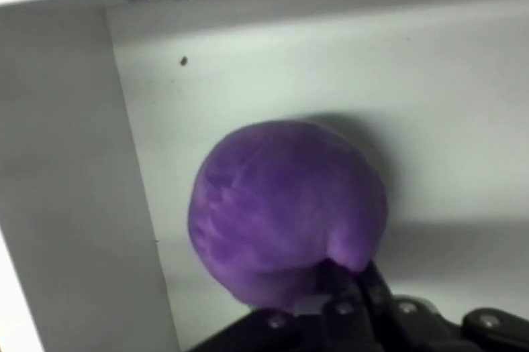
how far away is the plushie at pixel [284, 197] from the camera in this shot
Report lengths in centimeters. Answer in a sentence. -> The plushie at pixel [284, 197] is at a depth of 14.6 centimeters.
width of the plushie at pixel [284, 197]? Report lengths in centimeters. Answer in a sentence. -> The real width of the plushie at pixel [284, 197] is roughly 6.2 centimeters.
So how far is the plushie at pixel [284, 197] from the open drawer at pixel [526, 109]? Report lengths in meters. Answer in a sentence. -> Going straight from the plushie at pixel [284, 197] to the open drawer at pixel [526, 109] covers 0.104 meters.
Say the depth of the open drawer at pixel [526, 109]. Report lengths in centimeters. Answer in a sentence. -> The camera sees the open drawer at pixel [526, 109] at a depth of 18.2 centimeters.
